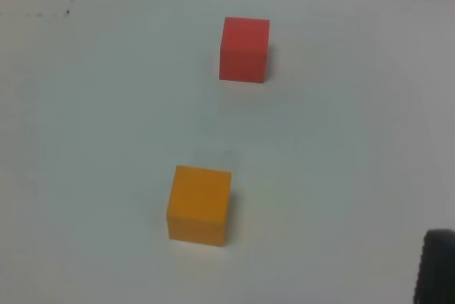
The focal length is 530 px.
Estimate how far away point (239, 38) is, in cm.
45.3
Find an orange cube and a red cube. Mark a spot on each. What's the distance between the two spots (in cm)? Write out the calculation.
Orange cube: at (199, 204), depth ≈ 35.6 cm
Red cube: at (244, 50), depth ≈ 44.6 cm
Offset in the image plane ≈ 12.4 cm
Depth offset = 44.6 - 35.6 = 9.0 cm
Total distance = √(offset in the image plane² + depth offset²) = √(12.4² + 9.0²) = 15.3 cm
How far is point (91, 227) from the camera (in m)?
0.385
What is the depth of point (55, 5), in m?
0.535
